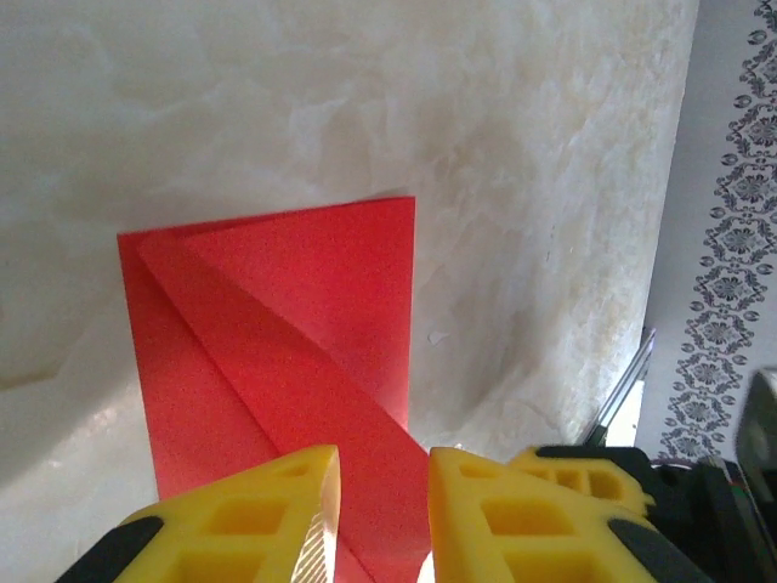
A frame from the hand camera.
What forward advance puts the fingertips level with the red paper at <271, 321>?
2.7 cm
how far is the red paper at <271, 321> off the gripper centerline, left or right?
2.6 cm left
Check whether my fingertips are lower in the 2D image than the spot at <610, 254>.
yes
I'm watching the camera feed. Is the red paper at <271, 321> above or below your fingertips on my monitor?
above
